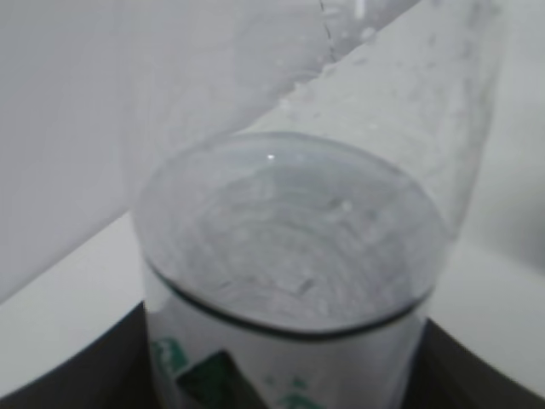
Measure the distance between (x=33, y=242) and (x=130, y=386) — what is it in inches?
11.80

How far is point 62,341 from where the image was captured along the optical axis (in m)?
0.281

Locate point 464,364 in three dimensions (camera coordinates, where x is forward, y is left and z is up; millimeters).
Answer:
(80, -36, -33)

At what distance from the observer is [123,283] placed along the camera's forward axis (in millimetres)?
305

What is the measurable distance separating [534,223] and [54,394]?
238 millimetres

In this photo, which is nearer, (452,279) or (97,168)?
(452,279)

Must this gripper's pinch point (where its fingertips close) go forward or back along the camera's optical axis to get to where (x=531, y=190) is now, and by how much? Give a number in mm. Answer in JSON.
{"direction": "forward", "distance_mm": 125}

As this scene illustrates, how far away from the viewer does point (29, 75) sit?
294 millimetres

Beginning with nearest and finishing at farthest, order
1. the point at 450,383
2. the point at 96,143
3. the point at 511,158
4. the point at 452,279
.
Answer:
the point at 450,383 → the point at 452,279 → the point at 511,158 → the point at 96,143

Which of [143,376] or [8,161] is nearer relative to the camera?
[143,376]

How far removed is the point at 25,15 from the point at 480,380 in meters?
0.325

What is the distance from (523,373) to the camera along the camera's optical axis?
17.4cm

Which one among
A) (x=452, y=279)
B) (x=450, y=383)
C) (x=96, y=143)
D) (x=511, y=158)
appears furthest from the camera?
(x=96, y=143)

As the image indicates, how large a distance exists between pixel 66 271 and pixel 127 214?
0.066m

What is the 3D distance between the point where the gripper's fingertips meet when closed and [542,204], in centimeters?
18.8

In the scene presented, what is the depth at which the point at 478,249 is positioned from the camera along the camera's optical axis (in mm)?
227

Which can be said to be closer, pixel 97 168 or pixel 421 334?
pixel 421 334

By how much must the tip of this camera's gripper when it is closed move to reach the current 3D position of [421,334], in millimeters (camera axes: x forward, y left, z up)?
(-30, -30, 1)

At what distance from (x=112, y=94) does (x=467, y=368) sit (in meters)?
0.323

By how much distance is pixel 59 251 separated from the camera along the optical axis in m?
0.349

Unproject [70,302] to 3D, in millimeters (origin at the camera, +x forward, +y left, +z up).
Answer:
(309, 148, -81)

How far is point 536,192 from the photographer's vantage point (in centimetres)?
24.3

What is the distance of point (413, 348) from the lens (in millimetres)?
88

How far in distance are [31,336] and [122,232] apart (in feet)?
0.325

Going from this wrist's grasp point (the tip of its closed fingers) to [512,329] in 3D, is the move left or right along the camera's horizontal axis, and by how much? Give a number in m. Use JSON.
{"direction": "right", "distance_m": 0.105}

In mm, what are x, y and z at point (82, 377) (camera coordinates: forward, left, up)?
(73, 33, -32)

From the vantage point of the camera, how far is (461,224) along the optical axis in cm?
24.6
